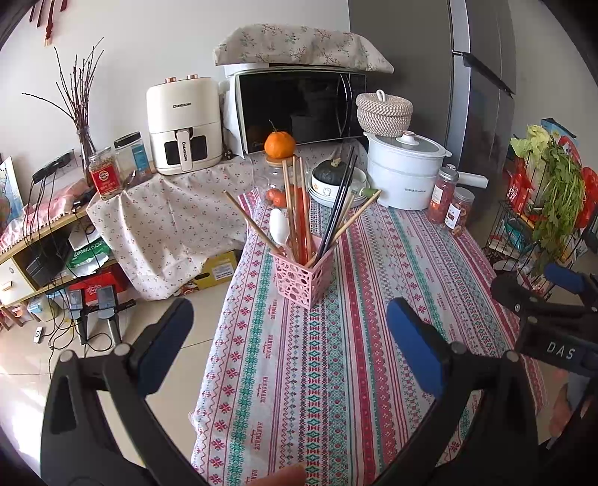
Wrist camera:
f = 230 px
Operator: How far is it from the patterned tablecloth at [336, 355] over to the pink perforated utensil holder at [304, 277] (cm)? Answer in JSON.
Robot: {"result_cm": 12.8}
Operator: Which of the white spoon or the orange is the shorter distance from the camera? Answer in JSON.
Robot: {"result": "white spoon"}
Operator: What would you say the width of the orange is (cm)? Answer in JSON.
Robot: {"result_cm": 7.8}
